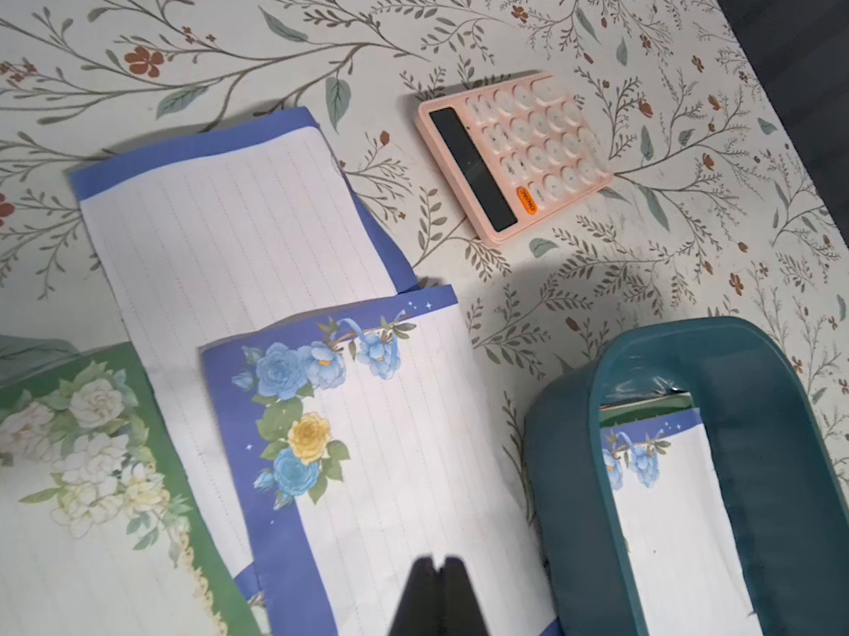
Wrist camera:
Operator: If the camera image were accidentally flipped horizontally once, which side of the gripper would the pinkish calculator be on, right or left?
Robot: Left.
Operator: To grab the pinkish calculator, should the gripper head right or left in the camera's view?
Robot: Right.
